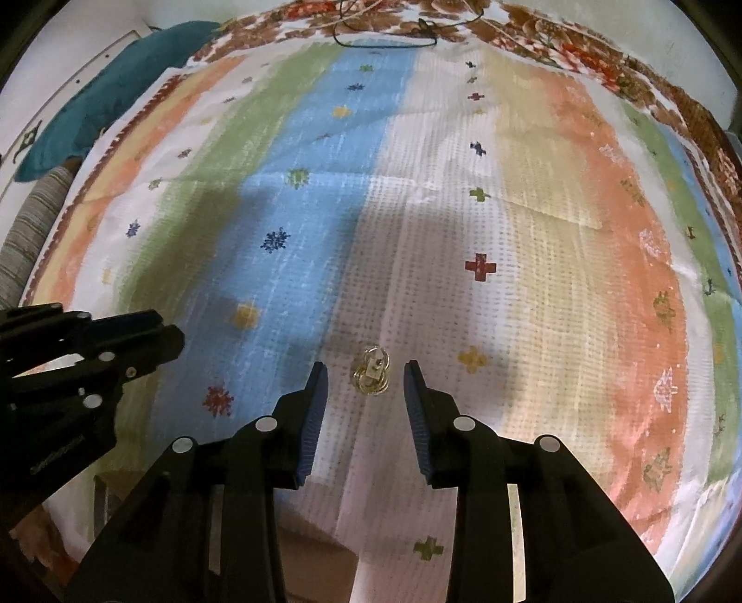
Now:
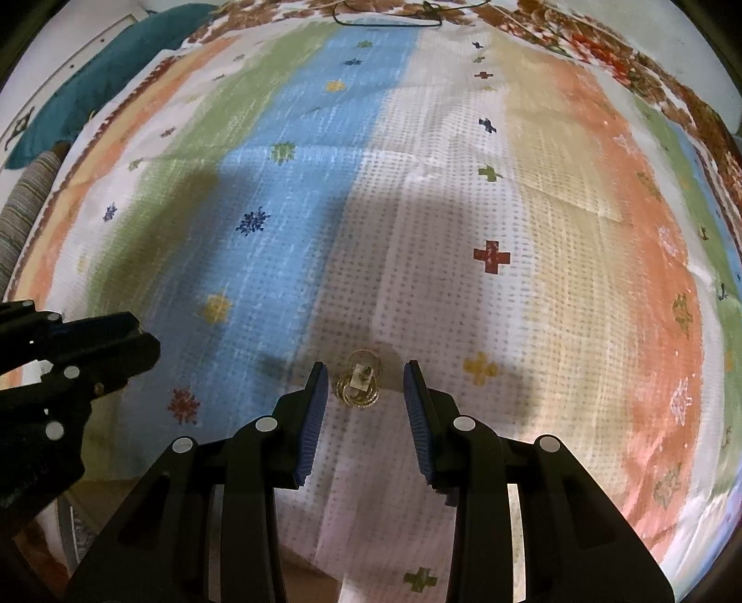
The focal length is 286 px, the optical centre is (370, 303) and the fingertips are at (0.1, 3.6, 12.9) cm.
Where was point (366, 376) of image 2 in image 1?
[378, 367]
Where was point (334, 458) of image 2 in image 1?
[352, 437]
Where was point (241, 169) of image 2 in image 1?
[261, 192]
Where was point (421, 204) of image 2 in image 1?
[420, 224]
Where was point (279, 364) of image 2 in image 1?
[304, 361]
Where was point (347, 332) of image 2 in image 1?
[362, 333]
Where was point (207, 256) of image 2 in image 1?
[234, 271]
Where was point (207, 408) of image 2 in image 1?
[240, 401]
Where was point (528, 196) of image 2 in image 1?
[512, 212]
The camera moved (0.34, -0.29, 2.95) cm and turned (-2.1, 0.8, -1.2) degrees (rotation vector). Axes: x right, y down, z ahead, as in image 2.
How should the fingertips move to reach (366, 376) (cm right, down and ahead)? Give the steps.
Match in image 1: (378, 367)
Lens distortion: small
Without the rotation = (378, 367) rotated by (2.1, -0.8, 1.2) degrees = (373, 356)
Disparity in y = 356 − 376 = -20 px
Pixels from centre = 356 − 303 = 53 px
Depth = (focal length × move down − pixels from centre × move ahead) ÷ disparity = (286 × (-0.29) − 53 × 2.95) ÷ (-20) = (-82.94 − 156.35) ÷ (-20) = -239.29 ÷ (-20) = 12.0 cm
Right of the camera = (x − centre x) × depth ÷ focal length = (366 − 370) × 12.0 ÷ 286 = -0.2 cm
Down from the camera = (y − centre y) × depth ÷ focal length = (376 − 303) × 12.0 ÷ 286 = 3.1 cm
Offset = (right, down, depth) − fingertips = (-0.2, 3.1, 12.0) − (0.1, 3.6, 12.9) = (-0.3, -0.5, -0.9) cm
Between the fingers? yes
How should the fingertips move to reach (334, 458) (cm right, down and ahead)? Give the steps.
Match in image 1: (352, 437)
Lens distortion: too large to triangulate
Estimated depth ≈ 11.5 cm
Right of the camera ≈ -1.6 cm
Down from the camera ≈ 7.0 cm
Offset = (right, down, depth) − fingertips = (-1.6, 7.0, 11.5) − (0.1, 3.6, 12.9) = (-1.7, 3.4, -1.4) cm
Between the fingers? no
